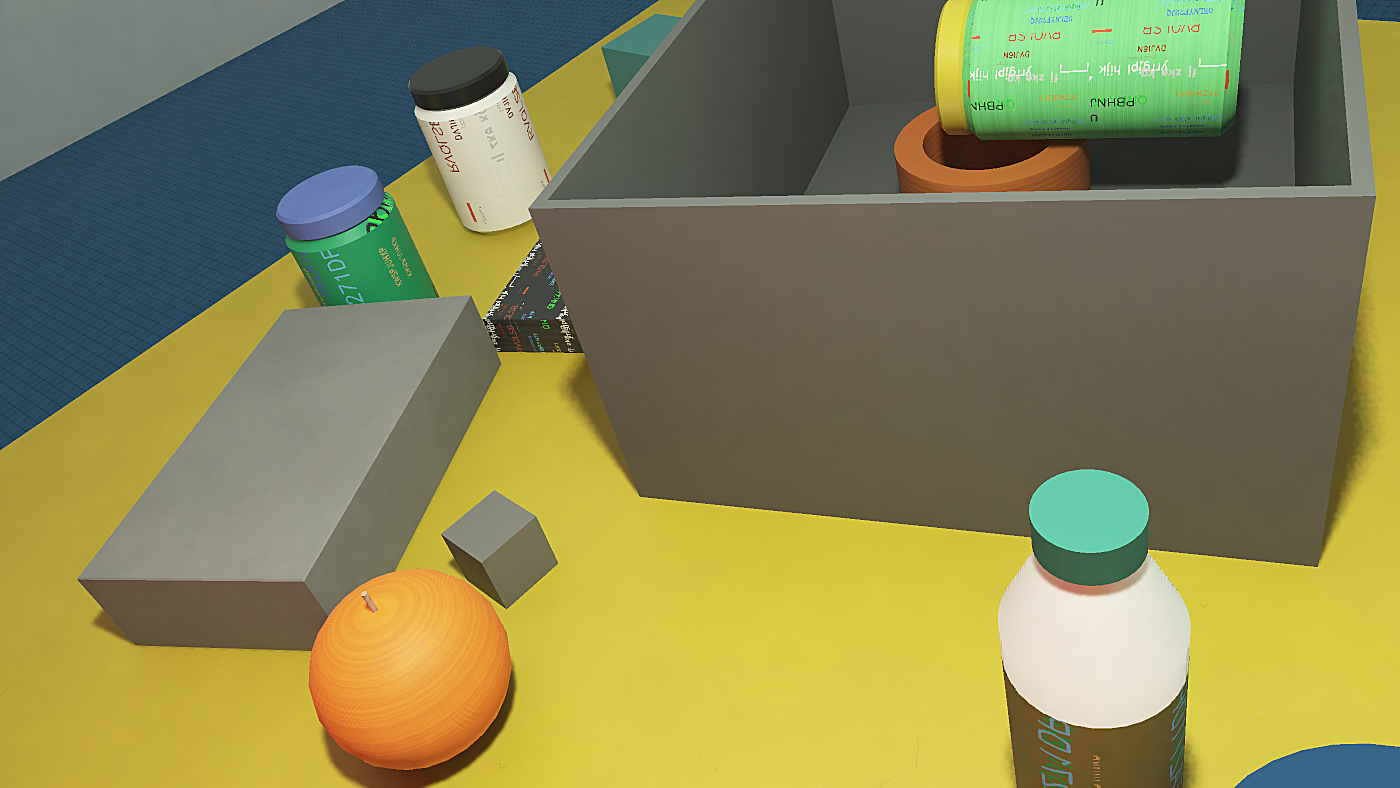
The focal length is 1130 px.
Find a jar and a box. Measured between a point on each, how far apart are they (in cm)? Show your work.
Jar: at (1088, 68), depth ≈ 57.3 cm
Box: at (298, 477), depth ≈ 56.0 cm
Gap across the image ≈ 44.5 cm
Depth gap = 57.3 - 56.0 = 1.3 cm
Total distance = sqrt(gap across the image^2 + depth gap^2) = sqrt(44.5^2 + 1.3^2) = 44.5 cm
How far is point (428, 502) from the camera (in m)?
0.601
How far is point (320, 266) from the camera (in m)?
0.670
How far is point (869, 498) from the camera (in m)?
0.510
